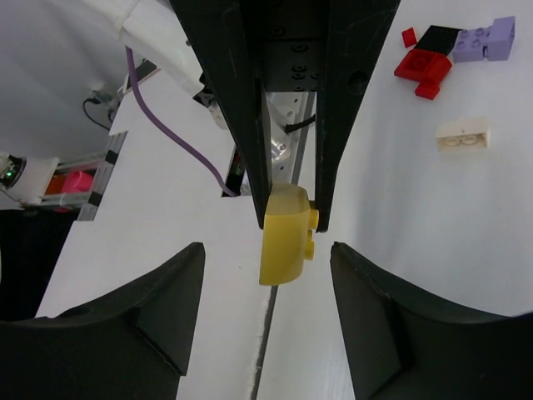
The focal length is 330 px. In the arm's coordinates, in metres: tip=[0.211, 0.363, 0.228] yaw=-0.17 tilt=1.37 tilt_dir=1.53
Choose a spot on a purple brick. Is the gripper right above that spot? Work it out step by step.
Purple brick: at (500, 39)
Spot straight below the gripper: (396, 317)
Offset right in the picture ≈ 0.168 m
Offset up in the picture ≈ 0.269 m
Picture right, in the arm's axes = (cos(yaw), sin(yaw)) = (cos(-0.17), sin(-0.17)) = (0.986, -0.169)
Picture up, in the arm's axes = (-sin(yaw), cos(yaw)) = (0.169, 0.986)
Move = offset right × picture right + offset up × picture up = 0.168 × (0.986, -0.169) + 0.269 × (0.169, 0.986) = (0.211, 0.237) m
Target = tip + move = (0.211, 0.363) + (0.211, 0.237) = (0.422, 0.600) m
Length of the move = √(0.211² + 0.237²) = 0.317 m
Lined up (within 0.02 m)? 0.317 ≥ 0.02, so no
